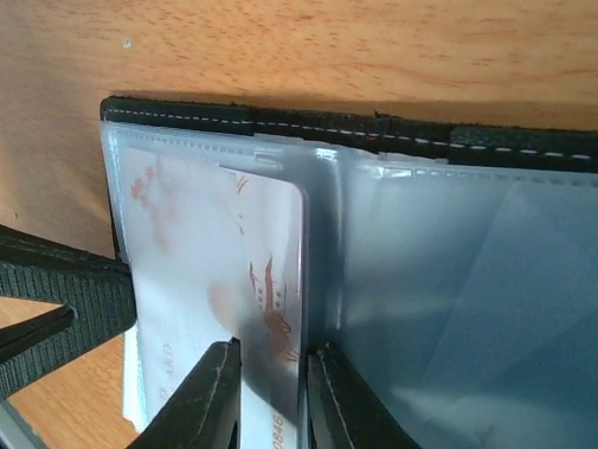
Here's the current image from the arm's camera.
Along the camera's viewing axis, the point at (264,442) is 10.6 centimetres out.
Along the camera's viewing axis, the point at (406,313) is 8.0 centimetres out.
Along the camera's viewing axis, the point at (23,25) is 14.8 centimetres out.
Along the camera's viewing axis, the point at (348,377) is 7.7 centimetres out.
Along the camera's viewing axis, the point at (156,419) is 6.4 centimetres out.
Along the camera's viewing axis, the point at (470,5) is 6.7 centimetres out.
